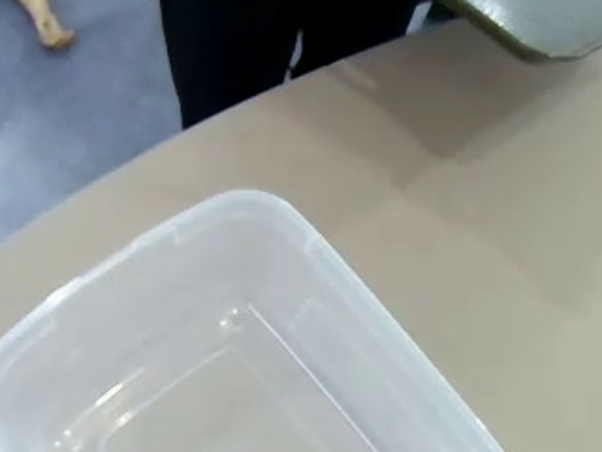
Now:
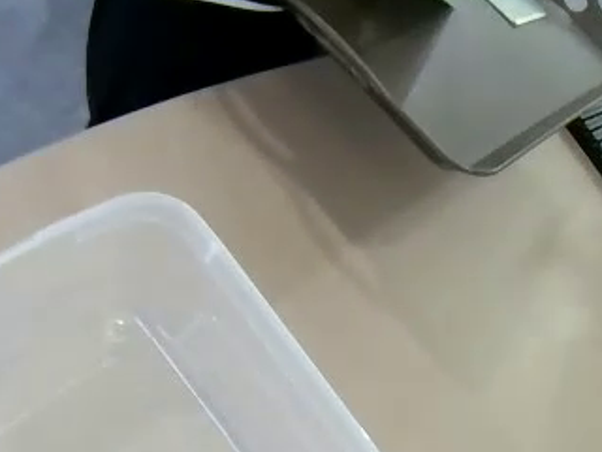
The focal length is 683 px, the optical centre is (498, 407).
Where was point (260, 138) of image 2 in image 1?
[364, 117]
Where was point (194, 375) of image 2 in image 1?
[310, 358]
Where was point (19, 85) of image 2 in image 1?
[141, 80]
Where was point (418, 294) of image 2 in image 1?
[537, 260]
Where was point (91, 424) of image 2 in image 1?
[210, 412]
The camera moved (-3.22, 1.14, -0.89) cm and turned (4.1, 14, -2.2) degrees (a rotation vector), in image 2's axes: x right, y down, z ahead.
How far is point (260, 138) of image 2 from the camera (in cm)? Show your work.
Match in image 1: (364, 117)
Lens distortion: too large to triangulate
Depth ≈ 49.8 cm
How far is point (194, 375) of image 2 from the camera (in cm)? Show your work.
Match in image 1: (310, 358)
Lens distortion: too large to triangulate
Depth ≈ 40.4 cm
